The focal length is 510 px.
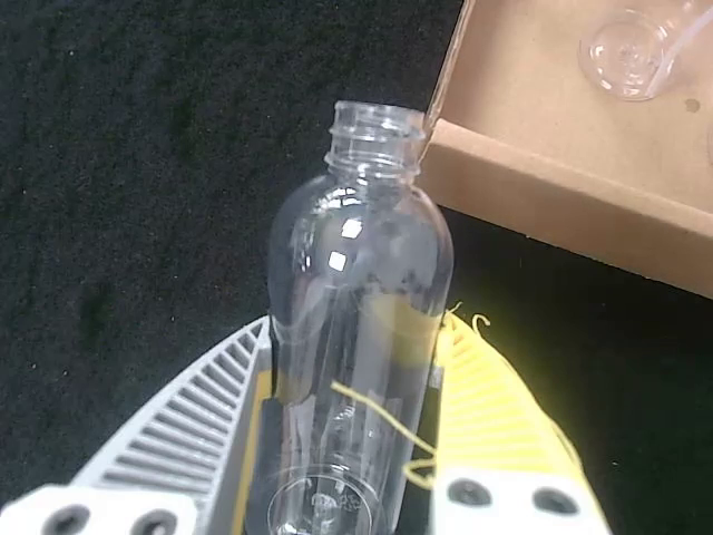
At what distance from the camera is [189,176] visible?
0.637 feet

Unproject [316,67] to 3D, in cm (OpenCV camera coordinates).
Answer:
(-1.1, -7.9, 20.7)

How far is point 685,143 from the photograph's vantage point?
0.205 m

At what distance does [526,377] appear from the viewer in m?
0.184

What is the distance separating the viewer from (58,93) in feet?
0.660

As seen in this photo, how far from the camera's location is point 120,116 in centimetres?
19.9

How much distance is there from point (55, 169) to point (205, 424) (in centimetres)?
14.7

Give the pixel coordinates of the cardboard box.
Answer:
(557, 195)

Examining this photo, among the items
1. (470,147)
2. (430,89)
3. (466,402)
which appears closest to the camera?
(466,402)

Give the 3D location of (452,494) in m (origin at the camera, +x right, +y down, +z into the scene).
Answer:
(0.016, 0.035, 0.076)

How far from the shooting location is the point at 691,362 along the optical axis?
0.613 feet

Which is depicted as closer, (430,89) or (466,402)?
(466,402)

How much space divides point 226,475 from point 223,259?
11.2 cm

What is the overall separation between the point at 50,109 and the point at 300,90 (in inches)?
3.86

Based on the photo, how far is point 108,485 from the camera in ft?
0.256

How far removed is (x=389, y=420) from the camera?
0.382 feet

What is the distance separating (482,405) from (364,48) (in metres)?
0.161

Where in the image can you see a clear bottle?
(358, 290)

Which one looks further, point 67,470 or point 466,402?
point 67,470
